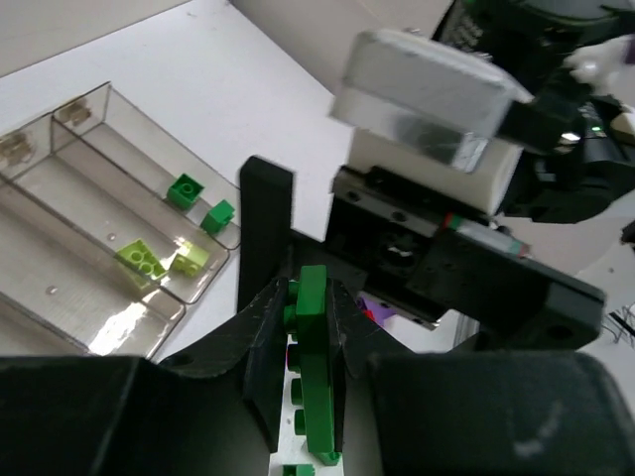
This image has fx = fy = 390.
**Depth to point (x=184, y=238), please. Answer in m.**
0.465

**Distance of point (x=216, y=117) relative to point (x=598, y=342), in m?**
0.930

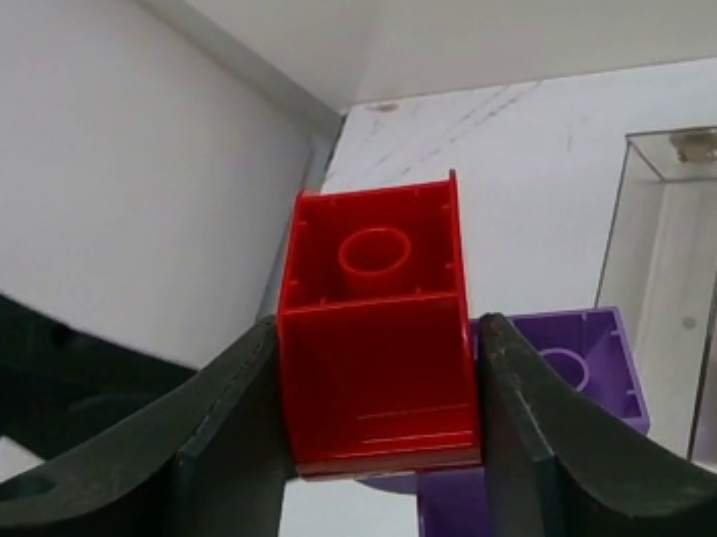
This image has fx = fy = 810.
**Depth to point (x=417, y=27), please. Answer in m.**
0.684

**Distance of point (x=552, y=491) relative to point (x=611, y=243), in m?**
0.547

